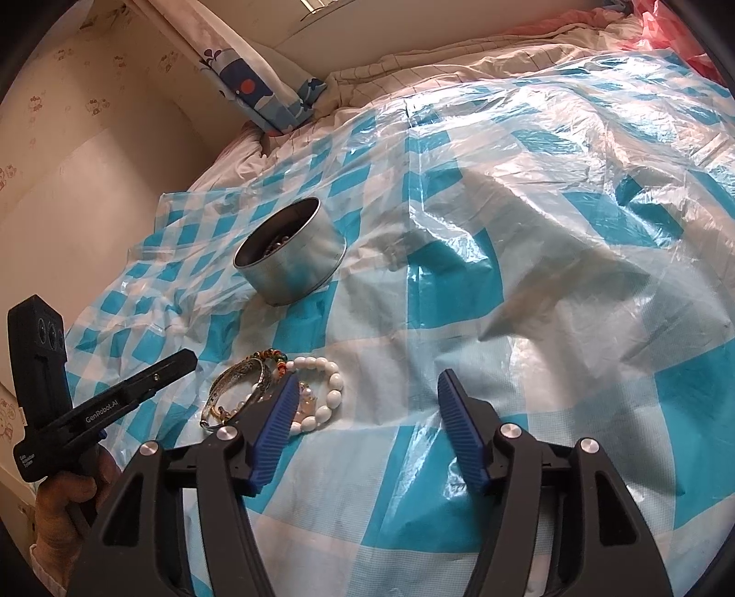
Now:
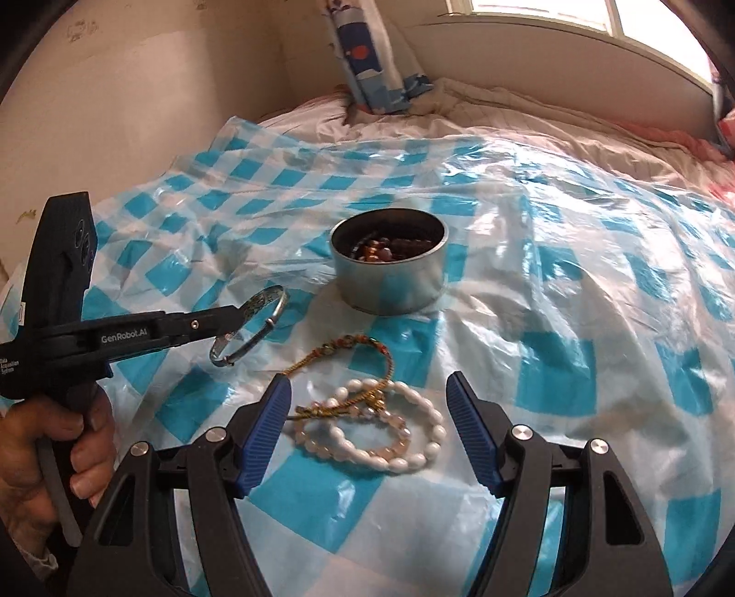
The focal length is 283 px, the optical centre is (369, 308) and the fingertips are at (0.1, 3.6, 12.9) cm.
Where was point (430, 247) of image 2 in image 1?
[304, 223]
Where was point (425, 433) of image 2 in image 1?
[327, 387]
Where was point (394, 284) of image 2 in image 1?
[294, 271]
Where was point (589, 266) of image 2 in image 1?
[471, 162]
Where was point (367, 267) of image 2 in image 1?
[261, 266]
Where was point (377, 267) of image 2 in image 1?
[268, 262]
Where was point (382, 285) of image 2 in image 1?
[285, 276]
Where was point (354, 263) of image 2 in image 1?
[251, 267]
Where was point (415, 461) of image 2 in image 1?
[321, 414]
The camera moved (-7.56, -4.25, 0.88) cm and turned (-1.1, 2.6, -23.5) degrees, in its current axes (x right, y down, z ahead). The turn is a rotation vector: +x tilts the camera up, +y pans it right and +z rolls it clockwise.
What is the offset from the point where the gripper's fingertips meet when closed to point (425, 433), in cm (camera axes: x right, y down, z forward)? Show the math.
Same point in image 1: (327, 387)
Lens distortion: small
Without the rotation = (327, 387) rotated by (1.1, -2.6, 23.5) degrees = (287, 356)
Parallax in x = 287 - 425 = -138 px
Pixels from centre = 287 - 369 = -82 px
Depth = (focal length * move right - pixels from centre * move ahead) / parallax = (283 * (-7.56) - (-82) * 0.88) / (-138) = (-2139.48 - (-72.16)) / (-138) = -2067.32 / (-138) = 15.0 cm
Right of the camera ≈ 3.2 cm
Down from the camera ≈ 7.2 cm
From the fingertips = (right, down, depth) - fingertips = (3.2, 7.2, 15.0) - (0.1, 3.6, 12.9) = (3.1, 3.6, 2.1) cm
Between the fingers? no
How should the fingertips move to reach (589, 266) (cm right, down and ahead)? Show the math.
Same point in image 1: (471, 162)
Lens distortion: too large to triangulate
Depth ≈ 18.6 cm
Right of the camera ≈ 18.8 cm
Down from the camera ≈ -3.6 cm
From the fingertips = (right, down, depth) - fingertips = (18.8, -3.6, 18.6) - (0.1, 3.6, 12.9) = (18.7, -7.2, 5.7) cm
Between the fingers? no
